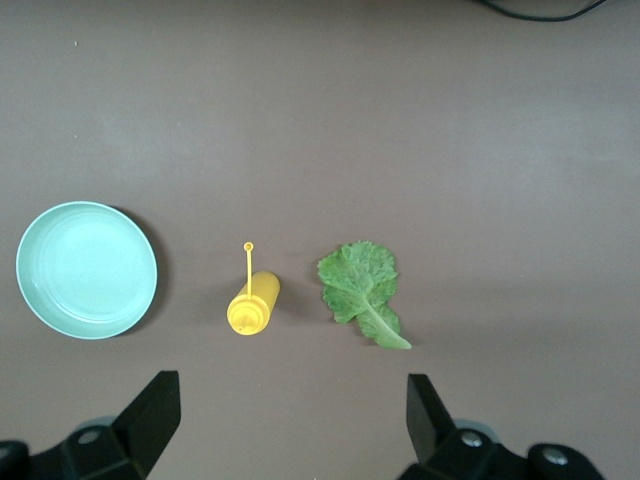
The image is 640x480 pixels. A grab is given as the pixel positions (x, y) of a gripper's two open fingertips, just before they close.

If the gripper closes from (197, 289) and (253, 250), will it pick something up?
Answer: No

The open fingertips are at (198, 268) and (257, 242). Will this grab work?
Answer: No

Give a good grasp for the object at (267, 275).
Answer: [[238, 271], [260, 338]]

